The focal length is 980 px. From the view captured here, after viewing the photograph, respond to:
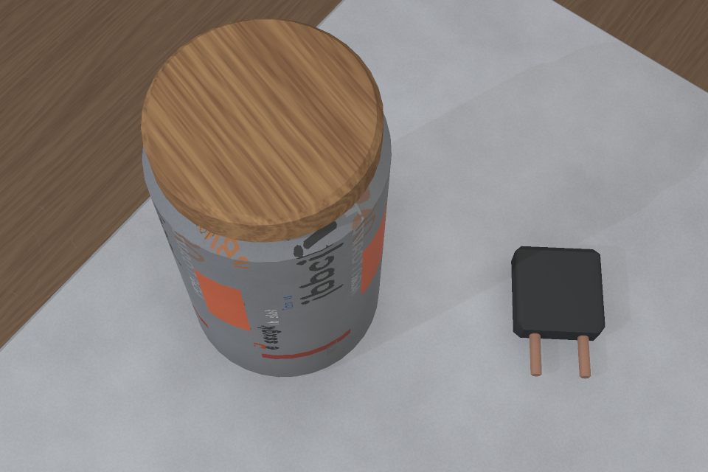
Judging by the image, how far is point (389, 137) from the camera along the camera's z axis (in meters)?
0.296

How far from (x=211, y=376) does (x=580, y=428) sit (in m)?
0.145

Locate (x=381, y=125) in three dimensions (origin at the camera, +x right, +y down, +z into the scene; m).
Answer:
(0.008, -0.031, 0.277)

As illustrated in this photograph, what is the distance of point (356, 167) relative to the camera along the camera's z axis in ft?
0.885

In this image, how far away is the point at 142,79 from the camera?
4.165ft

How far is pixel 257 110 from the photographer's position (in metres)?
0.277

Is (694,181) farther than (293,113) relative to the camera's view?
Yes

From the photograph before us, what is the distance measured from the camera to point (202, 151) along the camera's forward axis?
0.271 metres

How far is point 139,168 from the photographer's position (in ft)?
3.982

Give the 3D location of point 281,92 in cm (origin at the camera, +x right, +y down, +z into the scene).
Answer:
(-2.1, -4.1, 28.0)

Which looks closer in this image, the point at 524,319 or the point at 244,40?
the point at 244,40

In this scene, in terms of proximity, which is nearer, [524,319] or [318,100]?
[318,100]

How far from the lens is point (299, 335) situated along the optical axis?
339mm

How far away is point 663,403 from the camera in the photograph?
38.4 centimetres

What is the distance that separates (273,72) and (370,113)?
0.031 metres

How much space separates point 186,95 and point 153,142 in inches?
0.69

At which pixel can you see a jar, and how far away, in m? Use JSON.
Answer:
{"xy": [271, 189], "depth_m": 0.266}

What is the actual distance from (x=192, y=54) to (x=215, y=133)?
2.8 cm
